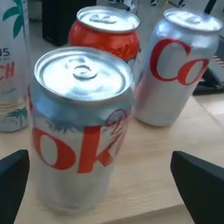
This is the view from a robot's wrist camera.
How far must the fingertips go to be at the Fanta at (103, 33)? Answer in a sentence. The Fanta at (103, 33) is located 112 mm from the end effector's fingertips.
